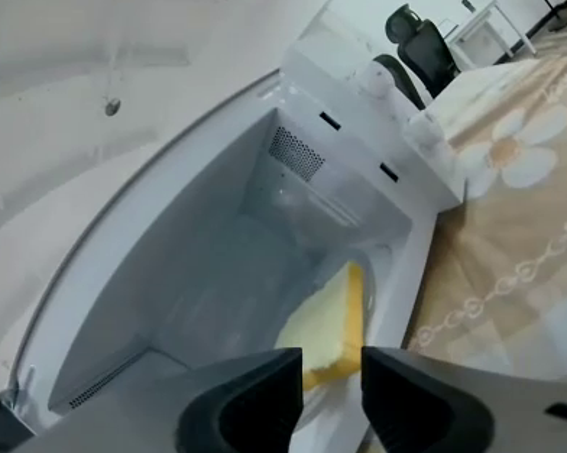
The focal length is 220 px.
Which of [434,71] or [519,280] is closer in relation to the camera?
[519,280]

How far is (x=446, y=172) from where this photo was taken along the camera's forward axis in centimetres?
18.9

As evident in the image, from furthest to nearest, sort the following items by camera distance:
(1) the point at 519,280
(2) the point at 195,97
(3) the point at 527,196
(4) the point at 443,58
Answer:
(2) the point at 195,97
(4) the point at 443,58
(3) the point at 527,196
(1) the point at 519,280

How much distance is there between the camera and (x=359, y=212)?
0.23m

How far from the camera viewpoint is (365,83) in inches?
7.00

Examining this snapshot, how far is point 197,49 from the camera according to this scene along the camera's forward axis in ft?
9.36

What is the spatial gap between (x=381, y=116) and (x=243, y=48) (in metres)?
3.64

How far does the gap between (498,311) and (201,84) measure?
13.676 feet

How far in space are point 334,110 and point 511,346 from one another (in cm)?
24.6

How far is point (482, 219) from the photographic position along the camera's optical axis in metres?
0.17

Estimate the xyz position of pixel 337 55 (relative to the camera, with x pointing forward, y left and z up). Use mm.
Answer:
(186, -47, 175)

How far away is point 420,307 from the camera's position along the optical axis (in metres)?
0.18

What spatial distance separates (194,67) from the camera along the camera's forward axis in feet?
9.96

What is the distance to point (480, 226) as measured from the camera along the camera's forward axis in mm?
164

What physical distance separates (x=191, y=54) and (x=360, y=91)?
4050 millimetres

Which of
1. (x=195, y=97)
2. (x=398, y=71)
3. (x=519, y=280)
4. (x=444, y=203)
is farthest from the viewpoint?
(x=195, y=97)

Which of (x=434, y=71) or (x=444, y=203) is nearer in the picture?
(x=444, y=203)

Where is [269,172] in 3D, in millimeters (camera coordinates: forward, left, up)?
(267, 18, 65)

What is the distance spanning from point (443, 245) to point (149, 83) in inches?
157.84

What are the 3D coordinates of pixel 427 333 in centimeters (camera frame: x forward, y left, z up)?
(15.6, -12.7, -9.8)

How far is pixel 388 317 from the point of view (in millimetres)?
158

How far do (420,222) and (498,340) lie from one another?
0.14 m

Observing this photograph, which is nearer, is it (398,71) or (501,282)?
(501,282)
